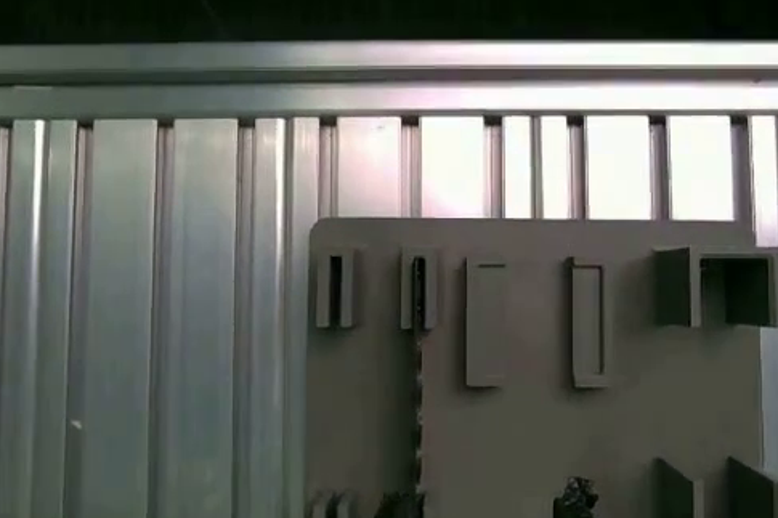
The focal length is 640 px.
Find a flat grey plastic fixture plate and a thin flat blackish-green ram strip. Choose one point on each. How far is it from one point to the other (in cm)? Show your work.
Flat grey plastic fixture plate: pixel (531, 473), depth: about 28.8 cm
Thin flat blackish-green ram strip: pixel (416, 377), depth: about 28.4 cm
Offset across the image: about 6.9 cm
Depth offset = 28.8 - 28.4 = 0.4 cm
Total distance = sqrt(offset across the image^2 + depth offset^2) = sqrt(6.9^2 + 0.4^2) = 6.9 cm
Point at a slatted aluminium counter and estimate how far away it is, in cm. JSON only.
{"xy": [116, 377], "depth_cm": 29.5}
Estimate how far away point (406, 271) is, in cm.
27.5
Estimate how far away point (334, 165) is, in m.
0.305
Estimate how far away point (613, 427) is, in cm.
28.8
